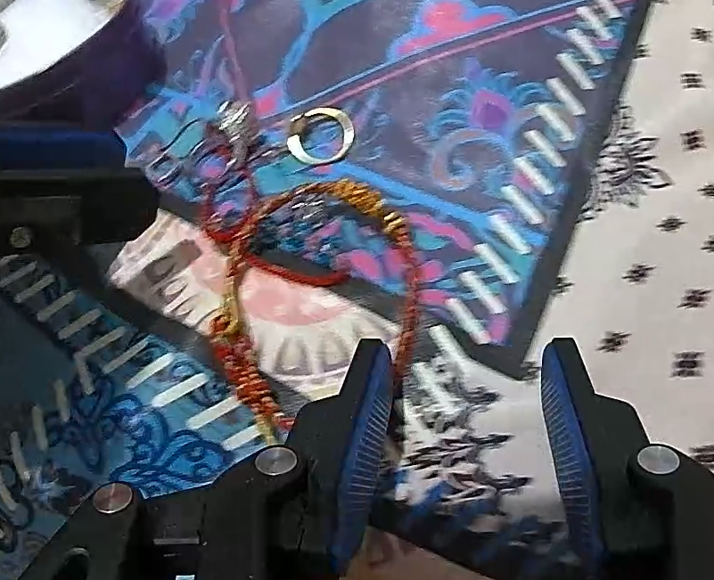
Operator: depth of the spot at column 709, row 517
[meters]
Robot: 0.059
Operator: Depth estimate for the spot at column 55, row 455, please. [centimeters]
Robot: 12.4
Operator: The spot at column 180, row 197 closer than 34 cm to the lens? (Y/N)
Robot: Y
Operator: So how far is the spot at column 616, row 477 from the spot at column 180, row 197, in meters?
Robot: 0.139
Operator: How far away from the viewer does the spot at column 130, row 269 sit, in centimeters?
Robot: 15.0
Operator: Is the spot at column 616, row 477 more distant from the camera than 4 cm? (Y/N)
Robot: Y
